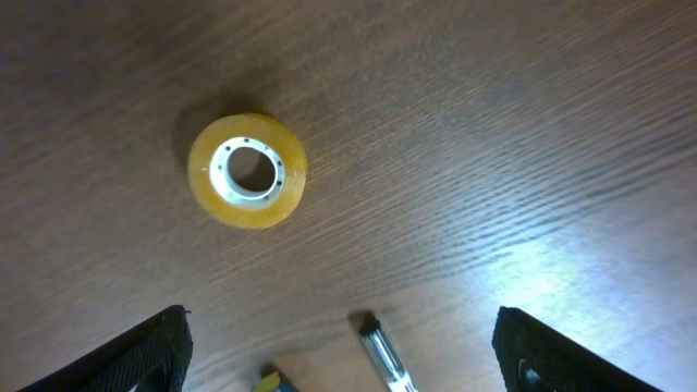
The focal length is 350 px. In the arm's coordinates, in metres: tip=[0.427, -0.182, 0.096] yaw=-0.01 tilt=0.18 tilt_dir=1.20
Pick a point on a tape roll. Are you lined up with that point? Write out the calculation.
Tape roll: at (247, 208)
Going straight down, the gripper lands at: (334, 209)
Error right in the picture: about -0.043 m
Error up in the picture: about 0.007 m
Picture right, in the arm's axes = (cos(yaw), sin(yaw)) = (cos(-0.01), sin(-0.01)) = (1.000, -0.010)
Picture up, in the arm's axes = (-sin(yaw), cos(yaw)) = (0.010, 1.000)
Move = error right * picture right + error up * picture up = -0.043 * (1.000, -0.010) + 0.007 * (0.010, 1.000) = (-0.043, 0.007) m
Target = tip + move = (0.427, -0.182) + (-0.043, 0.007) = (0.384, -0.175) m
Length of the move = sqrt((-0.043)^2 + 0.007^2) = 0.044 m
Lined up (within 0.02 m)? 0.044 >= 0.02, so no
